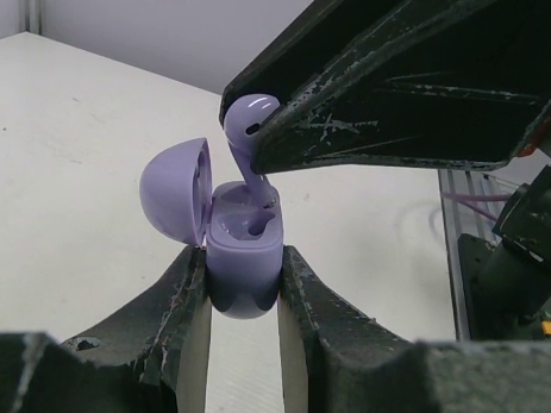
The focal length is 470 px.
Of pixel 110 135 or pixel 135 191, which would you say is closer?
pixel 135 191

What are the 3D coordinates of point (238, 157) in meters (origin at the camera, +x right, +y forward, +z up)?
(-0.010, 0.122, 0.013)

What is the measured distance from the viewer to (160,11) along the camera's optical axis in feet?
2.36

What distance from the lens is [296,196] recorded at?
1.797 ft

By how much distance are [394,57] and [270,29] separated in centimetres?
63.3

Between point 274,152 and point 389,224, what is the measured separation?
18.00 inches

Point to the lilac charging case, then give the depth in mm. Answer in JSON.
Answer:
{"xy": [244, 267], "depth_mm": 116}

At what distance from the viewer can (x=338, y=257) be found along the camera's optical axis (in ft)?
1.56

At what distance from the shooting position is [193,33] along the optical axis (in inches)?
28.64

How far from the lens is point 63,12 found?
29.76 inches

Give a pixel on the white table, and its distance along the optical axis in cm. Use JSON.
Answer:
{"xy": [6, 148], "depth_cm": 47.6}

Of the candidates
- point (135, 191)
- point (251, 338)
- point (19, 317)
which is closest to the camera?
point (19, 317)

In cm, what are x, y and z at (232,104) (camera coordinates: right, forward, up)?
(-1.1, 12.2, 2.7)

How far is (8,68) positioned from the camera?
0.62 m

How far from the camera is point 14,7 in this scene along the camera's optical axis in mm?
729

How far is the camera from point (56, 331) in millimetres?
322

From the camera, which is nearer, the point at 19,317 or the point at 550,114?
the point at 550,114

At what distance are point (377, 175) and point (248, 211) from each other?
1.769ft

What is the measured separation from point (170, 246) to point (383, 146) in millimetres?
324
